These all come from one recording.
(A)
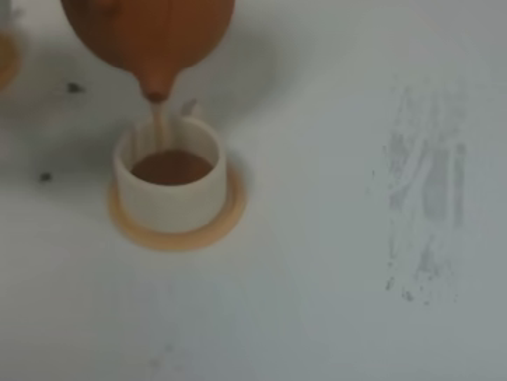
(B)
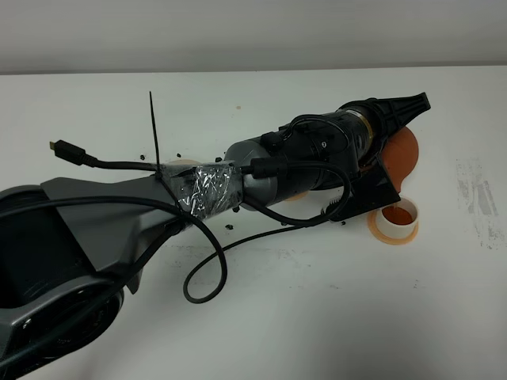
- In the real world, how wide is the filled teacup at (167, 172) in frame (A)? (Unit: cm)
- 5.6 cm
